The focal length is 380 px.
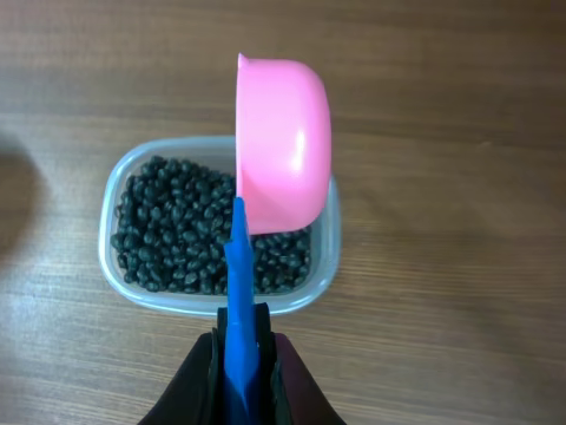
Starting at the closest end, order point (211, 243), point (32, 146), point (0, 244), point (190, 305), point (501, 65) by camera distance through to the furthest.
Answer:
point (190, 305) < point (211, 243) < point (0, 244) < point (32, 146) < point (501, 65)

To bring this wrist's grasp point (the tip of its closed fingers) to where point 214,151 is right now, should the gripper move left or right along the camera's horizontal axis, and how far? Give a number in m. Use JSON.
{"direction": "left", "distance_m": 0.040}

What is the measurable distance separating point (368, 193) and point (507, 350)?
15.9 cm

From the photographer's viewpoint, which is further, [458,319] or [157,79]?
[157,79]

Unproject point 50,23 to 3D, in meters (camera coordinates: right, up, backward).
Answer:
(-0.243, 0.198, -0.373)

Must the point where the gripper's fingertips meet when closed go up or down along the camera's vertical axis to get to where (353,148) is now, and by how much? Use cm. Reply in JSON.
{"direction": "up", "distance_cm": 9.2}

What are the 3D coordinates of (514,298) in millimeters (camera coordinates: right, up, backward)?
(181, -67, -319)

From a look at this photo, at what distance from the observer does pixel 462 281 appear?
1.052 feet

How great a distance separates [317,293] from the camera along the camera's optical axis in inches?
9.65

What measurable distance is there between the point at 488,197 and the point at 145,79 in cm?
32.8

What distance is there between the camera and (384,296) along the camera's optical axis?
315 mm

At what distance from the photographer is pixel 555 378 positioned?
0.305m

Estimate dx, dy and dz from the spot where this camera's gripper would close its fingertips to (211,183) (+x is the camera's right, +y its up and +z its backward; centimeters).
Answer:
(-4.4, 5.6, -19.0)

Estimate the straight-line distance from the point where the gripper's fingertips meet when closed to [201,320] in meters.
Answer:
0.225

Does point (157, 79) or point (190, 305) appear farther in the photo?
point (157, 79)

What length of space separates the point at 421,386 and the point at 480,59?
0.295m

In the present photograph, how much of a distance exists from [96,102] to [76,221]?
118 mm

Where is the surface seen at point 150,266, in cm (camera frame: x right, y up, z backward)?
(-8.8, -3.6, -24.6)

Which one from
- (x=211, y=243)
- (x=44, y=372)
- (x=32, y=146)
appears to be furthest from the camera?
(x=32, y=146)

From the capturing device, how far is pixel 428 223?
332 millimetres

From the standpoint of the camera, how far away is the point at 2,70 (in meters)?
0.358

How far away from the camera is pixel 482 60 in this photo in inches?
14.72

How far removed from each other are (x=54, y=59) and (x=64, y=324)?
0.851 feet

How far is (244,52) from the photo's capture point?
1.212 ft

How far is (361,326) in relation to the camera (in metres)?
0.309

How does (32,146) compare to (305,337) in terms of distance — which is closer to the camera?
(305,337)

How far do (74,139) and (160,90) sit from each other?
0.094m
